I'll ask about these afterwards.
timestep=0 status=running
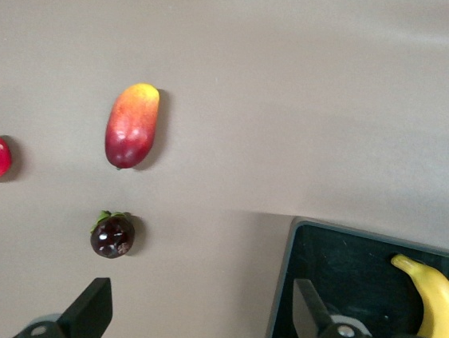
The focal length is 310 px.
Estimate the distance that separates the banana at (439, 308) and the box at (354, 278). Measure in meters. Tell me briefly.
Around 0.099 m.
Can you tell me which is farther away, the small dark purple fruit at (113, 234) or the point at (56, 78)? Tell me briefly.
The point at (56, 78), I'd say.
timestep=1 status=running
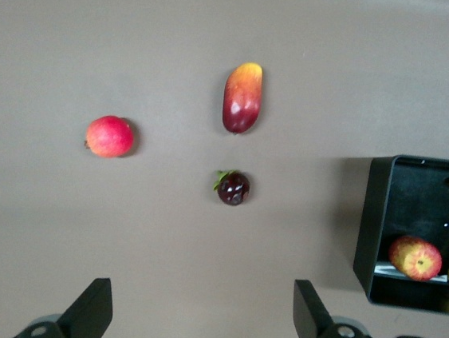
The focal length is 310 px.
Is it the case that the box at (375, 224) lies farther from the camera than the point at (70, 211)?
No.
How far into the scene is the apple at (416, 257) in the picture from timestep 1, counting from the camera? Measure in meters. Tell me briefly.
0.507 m, roughly.
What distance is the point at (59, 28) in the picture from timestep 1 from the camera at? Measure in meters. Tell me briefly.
Roughly 0.585 m.
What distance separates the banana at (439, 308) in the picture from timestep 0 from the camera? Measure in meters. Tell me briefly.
It's 0.371 m away.
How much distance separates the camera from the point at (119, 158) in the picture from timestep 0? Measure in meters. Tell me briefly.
Somewhere near 0.417 m.
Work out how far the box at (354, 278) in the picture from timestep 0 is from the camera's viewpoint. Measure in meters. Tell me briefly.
About 0.419 m.
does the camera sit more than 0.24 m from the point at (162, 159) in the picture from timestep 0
Yes.
